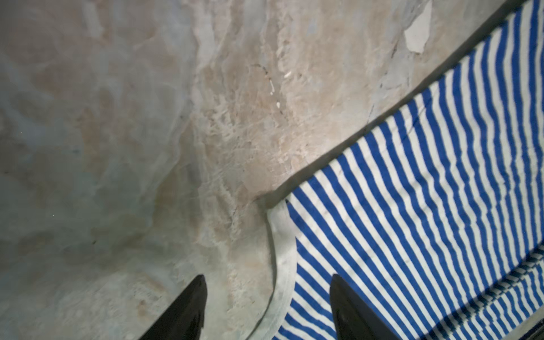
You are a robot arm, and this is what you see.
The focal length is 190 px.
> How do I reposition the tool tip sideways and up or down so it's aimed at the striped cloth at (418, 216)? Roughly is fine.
right by 0.11 m, then up by 0.00 m
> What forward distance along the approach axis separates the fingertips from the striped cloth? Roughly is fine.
0.05 m
